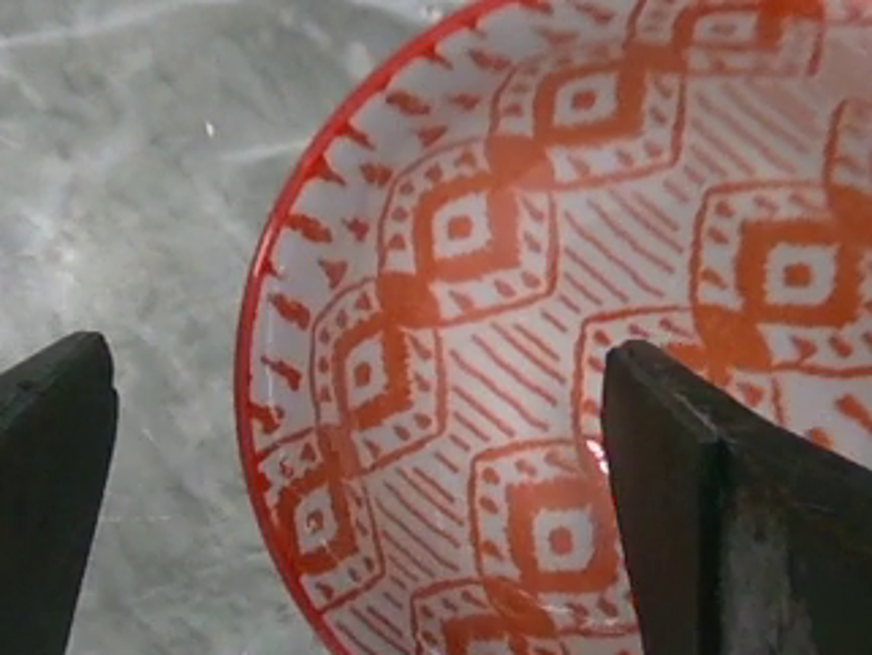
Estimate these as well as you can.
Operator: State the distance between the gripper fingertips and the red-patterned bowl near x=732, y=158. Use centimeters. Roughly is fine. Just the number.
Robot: 7
